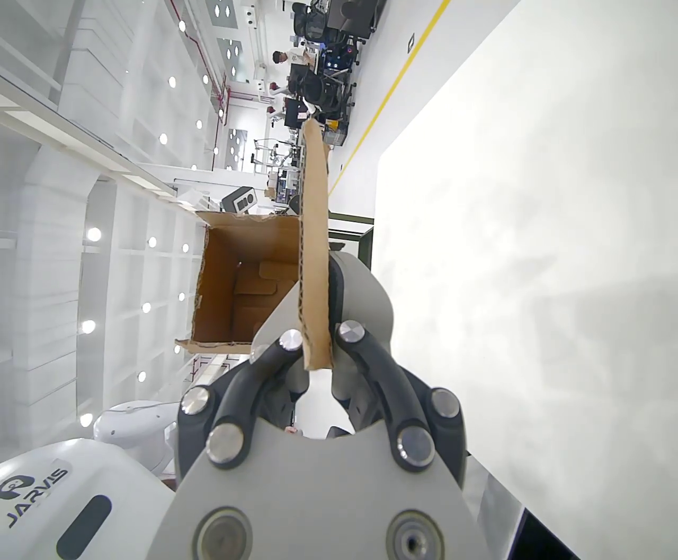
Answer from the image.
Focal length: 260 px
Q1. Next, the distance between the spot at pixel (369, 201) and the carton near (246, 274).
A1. 2361 mm.

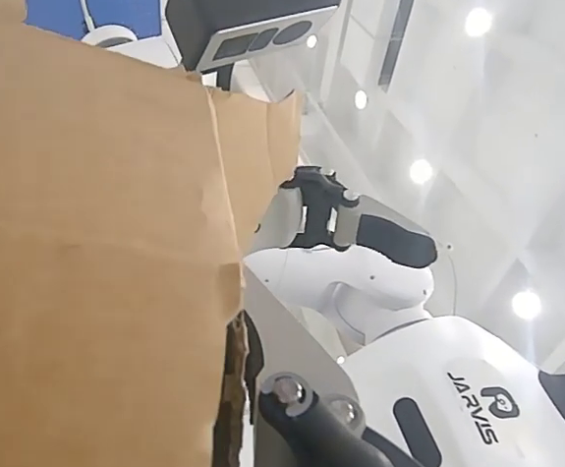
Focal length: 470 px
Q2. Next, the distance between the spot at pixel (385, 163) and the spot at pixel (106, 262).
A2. 6339 mm.

